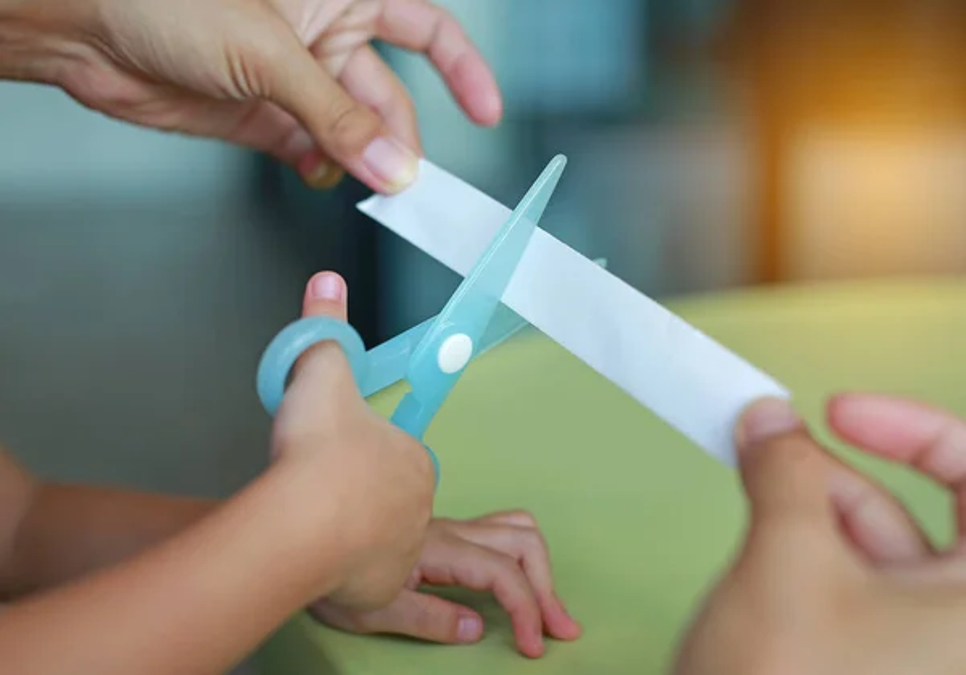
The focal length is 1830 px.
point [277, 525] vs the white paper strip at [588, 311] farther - the white paper strip at [588, 311]
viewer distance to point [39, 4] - 30.3 inches
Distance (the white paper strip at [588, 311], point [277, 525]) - 5.3 inches
